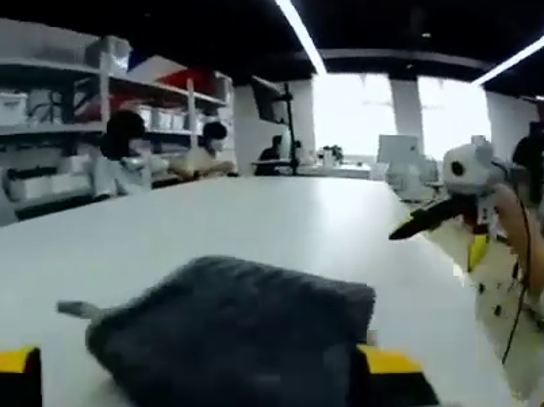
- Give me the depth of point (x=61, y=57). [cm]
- 217.0 centimeters
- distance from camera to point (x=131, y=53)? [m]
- 3.412 meters
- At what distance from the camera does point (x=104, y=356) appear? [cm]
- 14.2 centimeters
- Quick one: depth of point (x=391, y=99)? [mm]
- 5569 millimeters
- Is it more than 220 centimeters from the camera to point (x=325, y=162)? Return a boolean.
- true
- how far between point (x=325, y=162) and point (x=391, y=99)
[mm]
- 3193 millimeters
